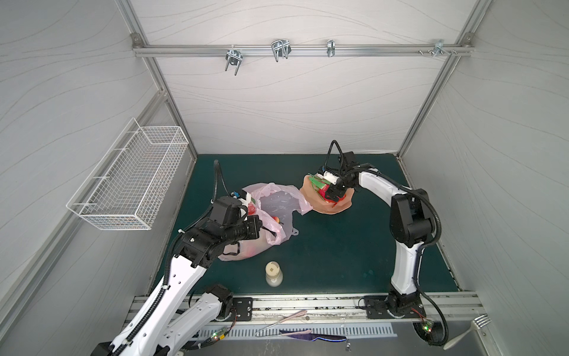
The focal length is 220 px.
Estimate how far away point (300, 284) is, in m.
0.804
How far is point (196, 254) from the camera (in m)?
0.457
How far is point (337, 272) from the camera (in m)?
0.829
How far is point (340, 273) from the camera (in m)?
0.828
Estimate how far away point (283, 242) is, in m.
0.848
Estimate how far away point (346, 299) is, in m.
0.786
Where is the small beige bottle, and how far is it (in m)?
(274, 276), 0.737 m
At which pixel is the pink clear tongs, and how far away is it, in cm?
(300, 312), 74.2 cm
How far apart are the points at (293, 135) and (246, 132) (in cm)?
25.3
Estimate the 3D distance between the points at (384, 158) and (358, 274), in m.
0.702
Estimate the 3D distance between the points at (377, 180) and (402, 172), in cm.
61.9
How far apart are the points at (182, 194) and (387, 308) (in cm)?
104.0
